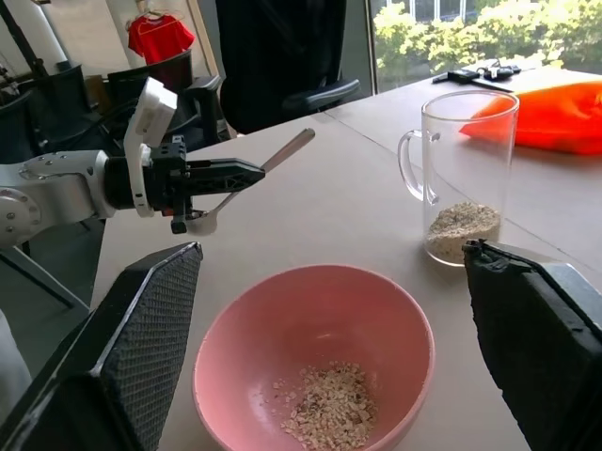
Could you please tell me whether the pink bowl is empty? No, there are some oat-like flakes in the bottom of it.
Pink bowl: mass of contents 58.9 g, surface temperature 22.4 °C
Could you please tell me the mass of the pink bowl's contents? 58.9 g
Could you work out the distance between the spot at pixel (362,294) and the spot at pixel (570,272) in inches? Looks like 7.0 inches.
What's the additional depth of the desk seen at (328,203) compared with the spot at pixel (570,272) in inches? Around 13.7 inches deeper.
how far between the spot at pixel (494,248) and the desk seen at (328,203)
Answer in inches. It comes to 13.1 inches.
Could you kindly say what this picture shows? It shows a robot arm holding a utensil over a pale table with a pink bowl and a glass mug that both contain oat-like flakes.
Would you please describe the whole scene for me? A pale table holds a pink bowl and a clear glass mug, each with some flaky, oat-like material inside, and a bright orange item lies near the window. On the left, a robot arm grips a utensil, while dark gripper fingers frame the lower part of the view. Dark chairs and a small red garment on a hanger can be seen in the background, with greenery outside the window.
